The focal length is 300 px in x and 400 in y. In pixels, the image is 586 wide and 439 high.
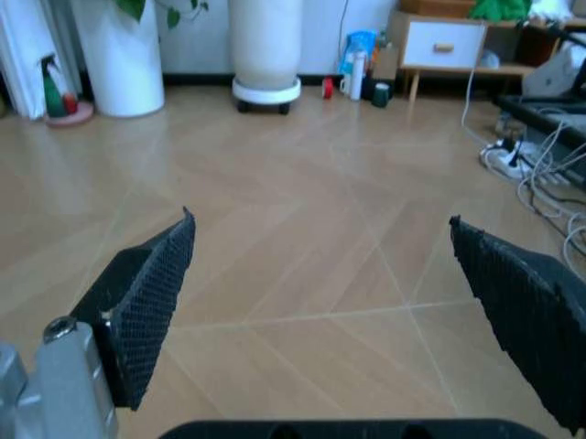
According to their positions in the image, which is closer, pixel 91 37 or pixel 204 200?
pixel 204 200

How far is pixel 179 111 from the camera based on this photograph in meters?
1.642

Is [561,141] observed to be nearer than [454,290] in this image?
No

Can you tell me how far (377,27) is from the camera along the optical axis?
6.660 feet

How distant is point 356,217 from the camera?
3.314 feet

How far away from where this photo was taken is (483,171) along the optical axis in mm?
1301

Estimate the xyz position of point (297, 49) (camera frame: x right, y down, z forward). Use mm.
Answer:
(31, -691, 1580)

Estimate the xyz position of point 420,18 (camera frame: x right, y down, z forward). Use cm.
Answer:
(77.0, -90.5, 174.2)

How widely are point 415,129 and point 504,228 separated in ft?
2.383

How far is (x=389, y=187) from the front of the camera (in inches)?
45.94

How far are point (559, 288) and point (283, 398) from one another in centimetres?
56.6

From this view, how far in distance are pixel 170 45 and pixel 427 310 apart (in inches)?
75.15

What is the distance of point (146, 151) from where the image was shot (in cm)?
127.6

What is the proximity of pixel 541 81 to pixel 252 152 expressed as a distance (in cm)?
181.0

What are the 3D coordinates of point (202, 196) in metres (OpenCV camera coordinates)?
(-0.316, -0.068, 1.053)

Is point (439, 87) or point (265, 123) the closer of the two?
point (265, 123)

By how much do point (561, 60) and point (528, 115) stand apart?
0.578 m

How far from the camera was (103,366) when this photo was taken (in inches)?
2.77

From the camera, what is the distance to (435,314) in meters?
0.739

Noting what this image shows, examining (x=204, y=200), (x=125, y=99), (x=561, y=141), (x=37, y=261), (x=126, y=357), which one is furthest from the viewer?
(x=125, y=99)

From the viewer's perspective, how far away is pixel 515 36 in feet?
6.826

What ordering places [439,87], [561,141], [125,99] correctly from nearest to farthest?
[561,141] → [125,99] → [439,87]

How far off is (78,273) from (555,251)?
1413mm
